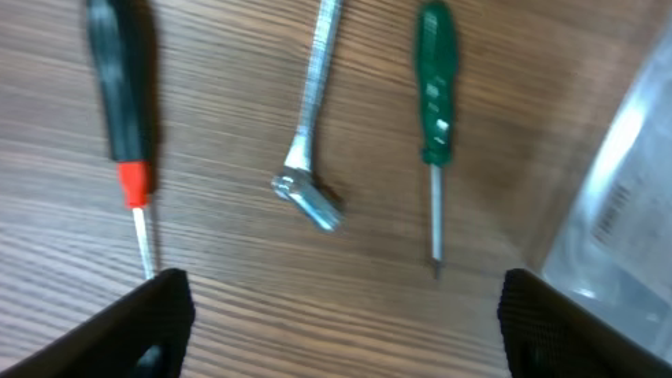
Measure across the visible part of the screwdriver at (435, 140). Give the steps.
True size ≈ 13.8 cm
Endpoints: (435, 0), (435, 277)
Apparent size = 277 − 0 = 277 px
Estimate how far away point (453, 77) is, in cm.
20.8
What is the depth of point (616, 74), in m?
0.215
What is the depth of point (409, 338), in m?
0.239
